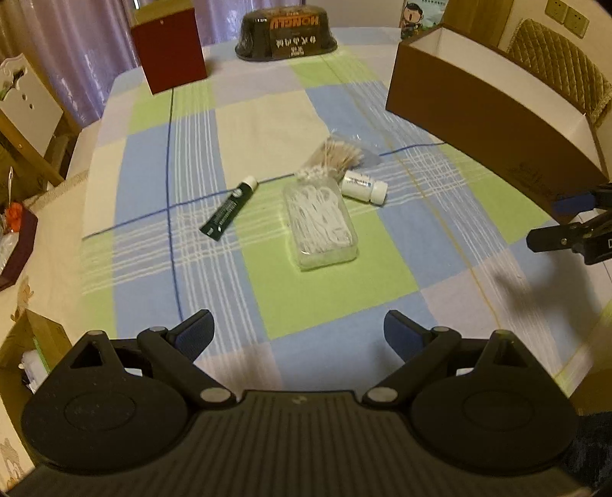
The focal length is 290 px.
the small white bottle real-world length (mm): 49
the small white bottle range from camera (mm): 292
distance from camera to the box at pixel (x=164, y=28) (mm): 318
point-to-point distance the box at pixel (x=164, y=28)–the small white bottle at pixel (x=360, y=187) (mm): 399
